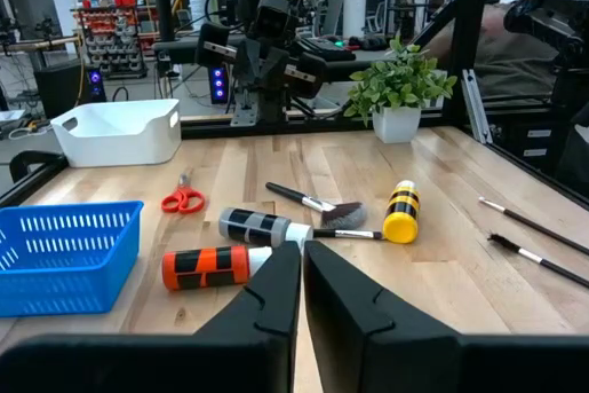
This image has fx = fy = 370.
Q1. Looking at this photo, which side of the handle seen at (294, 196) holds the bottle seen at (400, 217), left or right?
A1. right

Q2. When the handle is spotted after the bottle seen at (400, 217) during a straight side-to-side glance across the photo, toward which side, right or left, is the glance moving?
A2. left

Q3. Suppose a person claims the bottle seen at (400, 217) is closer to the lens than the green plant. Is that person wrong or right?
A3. right

